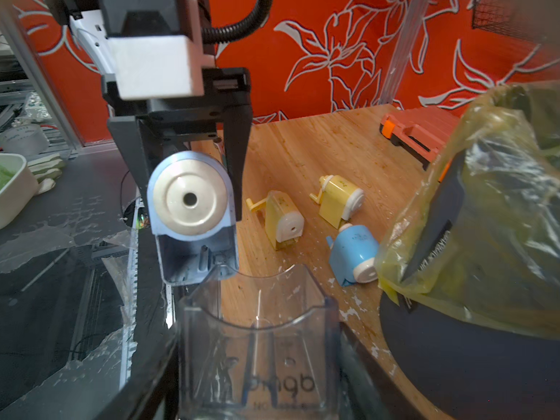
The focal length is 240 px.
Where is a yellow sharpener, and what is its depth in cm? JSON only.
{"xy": [340, 196], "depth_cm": 43.4}
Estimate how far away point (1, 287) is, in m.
0.39
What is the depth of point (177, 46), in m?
0.10
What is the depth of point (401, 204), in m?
0.53
